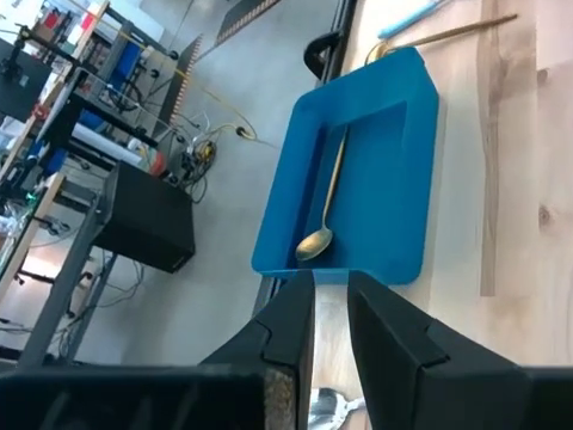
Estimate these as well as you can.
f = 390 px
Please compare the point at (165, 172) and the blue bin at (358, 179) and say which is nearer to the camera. the blue bin at (358, 179)
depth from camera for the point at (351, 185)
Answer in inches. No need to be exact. 19 inches
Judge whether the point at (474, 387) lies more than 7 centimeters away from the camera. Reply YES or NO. NO
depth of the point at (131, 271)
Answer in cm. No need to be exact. 309 centimeters
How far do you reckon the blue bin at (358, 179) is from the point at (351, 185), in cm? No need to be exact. 1 centimeter
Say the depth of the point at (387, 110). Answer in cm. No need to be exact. 49 centimeters
